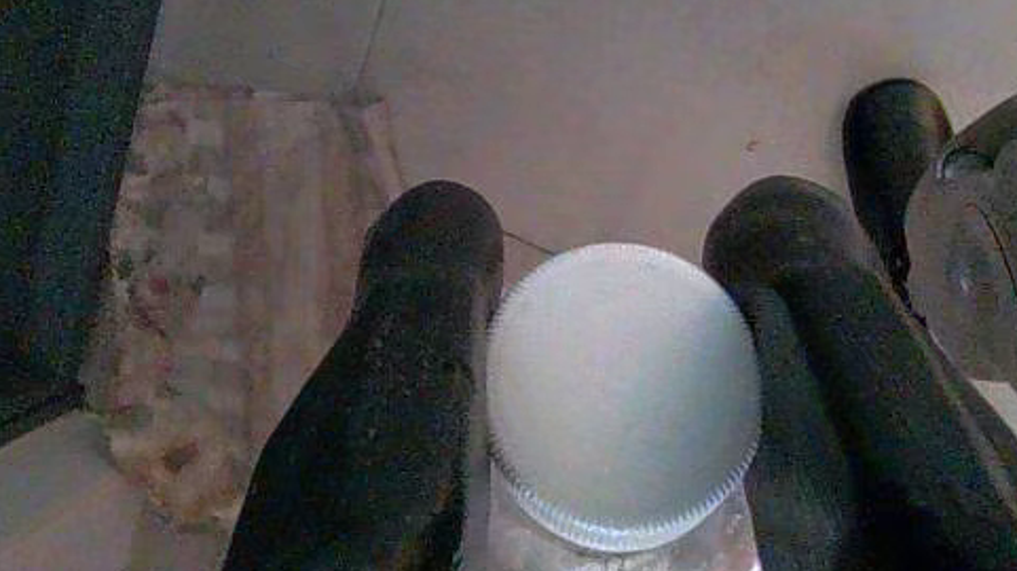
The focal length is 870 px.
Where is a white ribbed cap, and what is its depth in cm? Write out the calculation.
Location: (622, 388)
Edge pixels: (616, 243), (631, 551)
Apparent size = sqrt((631 - 616)^2 + (551 - 243)^2) = 308 px
Actual size: about 2.8 cm
Depth = focal length * actual size / apparent size = 870 * 2.8 / 308 = 7.9 cm
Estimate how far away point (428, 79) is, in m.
0.635
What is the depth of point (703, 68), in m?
0.601
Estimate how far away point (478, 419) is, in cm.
7.2
